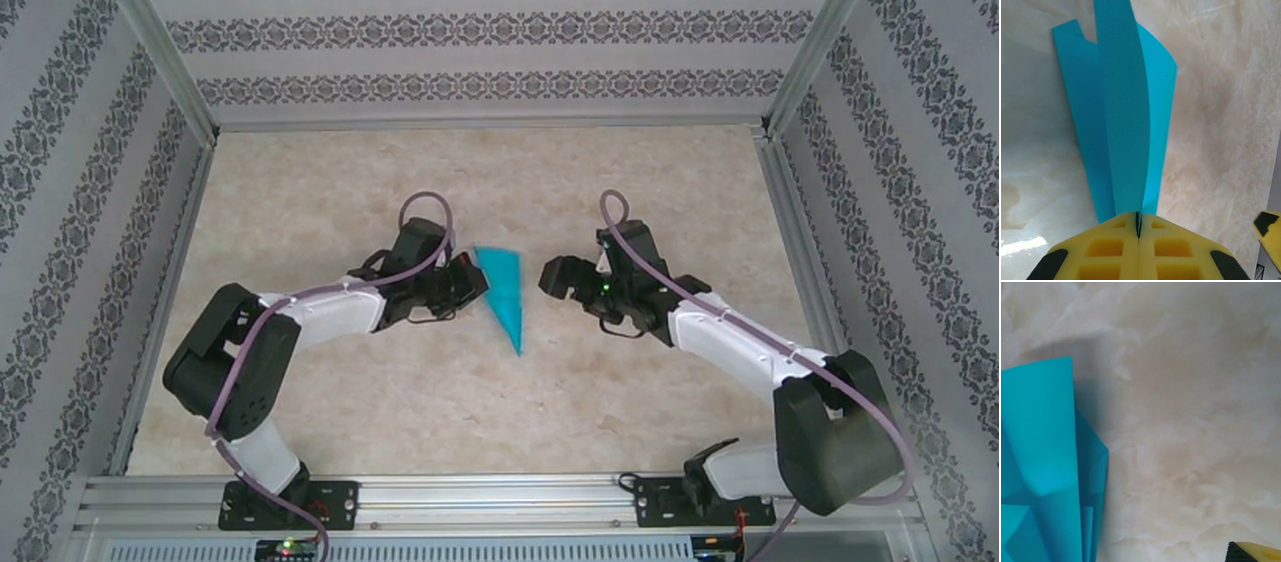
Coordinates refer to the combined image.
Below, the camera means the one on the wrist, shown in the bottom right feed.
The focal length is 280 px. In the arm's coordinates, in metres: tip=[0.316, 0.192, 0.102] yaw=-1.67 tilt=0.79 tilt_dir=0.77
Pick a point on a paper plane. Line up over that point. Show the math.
Paper plane: pixel (1034, 482)
Going straight down, the gripper lands at: (1204, 512)
Offset right in the image ≈ -0.101 m
Offset up in the image ≈ 0.015 m
Image right, in the arm's axes = (cos(yaw), sin(yaw)) = (cos(-1.67), sin(-1.67)) = (-0.099, -0.995)
Image up, in the arm's axes = (-sin(yaw), cos(yaw)) = (0.995, -0.099)
Move = offset right * image right + offset up * image up = -0.101 * (-0.099, -0.995) + 0.015 * (0.995, -0.099) = (0.025, 0.099) m
Target = tip + move = (0.316, 0.192) + (0.025, 0.099) = (0.341, 0.291) m
Distance to move = sqrt(0.025^2 + 0.099^2) = 0.102 m
Lined up already (within 0.02 m)? 0.102 >= 0.02, so no
